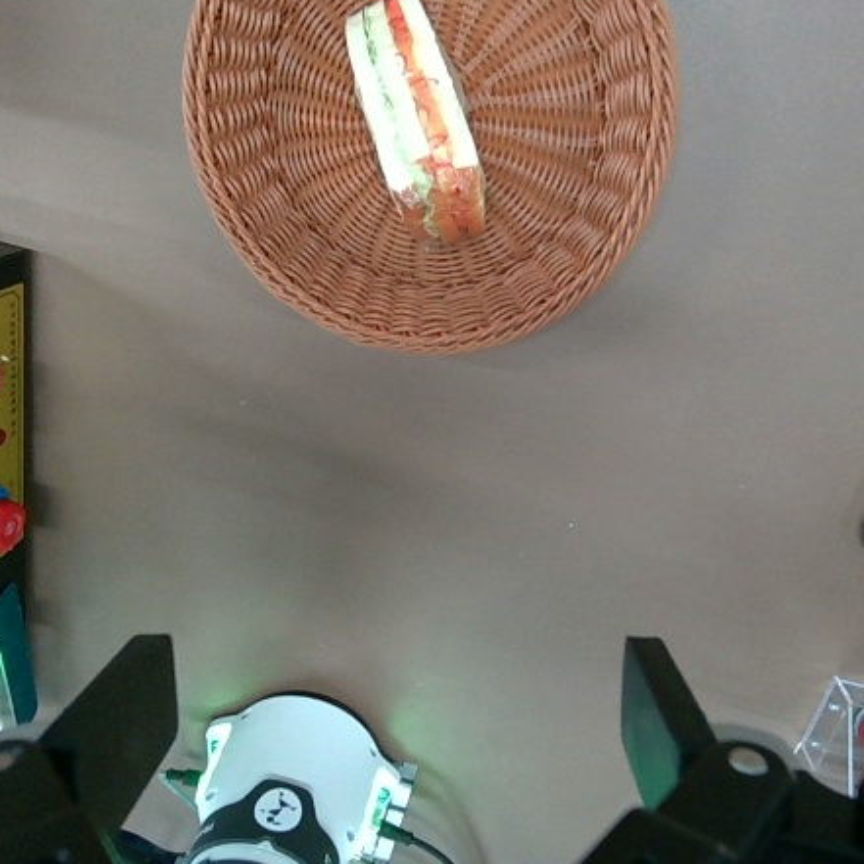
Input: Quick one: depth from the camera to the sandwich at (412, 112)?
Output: Roughly 40cm.
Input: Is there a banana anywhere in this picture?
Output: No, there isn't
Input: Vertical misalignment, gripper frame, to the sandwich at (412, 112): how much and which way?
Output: It's 16cm up.
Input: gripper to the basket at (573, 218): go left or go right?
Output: I'd say right.
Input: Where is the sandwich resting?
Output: The sandwich is in the round woven basket.
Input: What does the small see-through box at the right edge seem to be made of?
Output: Clear plastic
